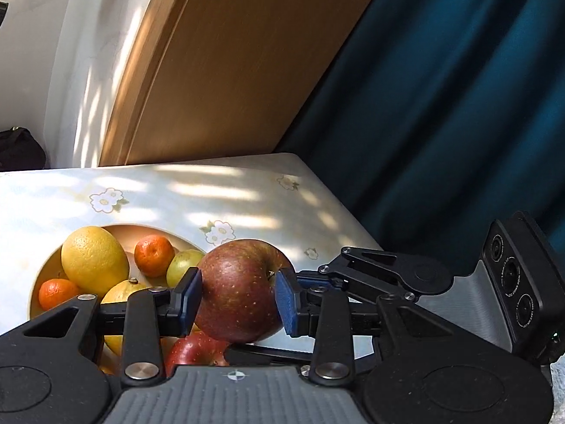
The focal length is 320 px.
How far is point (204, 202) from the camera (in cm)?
41.8
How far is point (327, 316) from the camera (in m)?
0.084
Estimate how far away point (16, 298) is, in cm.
21.9
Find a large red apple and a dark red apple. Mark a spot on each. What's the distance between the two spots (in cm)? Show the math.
Large red apple: pixel (239, 311), depth ≈ 14.9 cm
Dark red apple: pixel (196, 348), depth ≈ 21.2 cm
Offset in the image plane ≈ 6.1 cm
Depth offset = 21.2 − 14.9 = 6.3 cm
Total distance = √(offset in the image plane² + depth offset²) = √(6.1² + 6.3²) = 8.8 cm
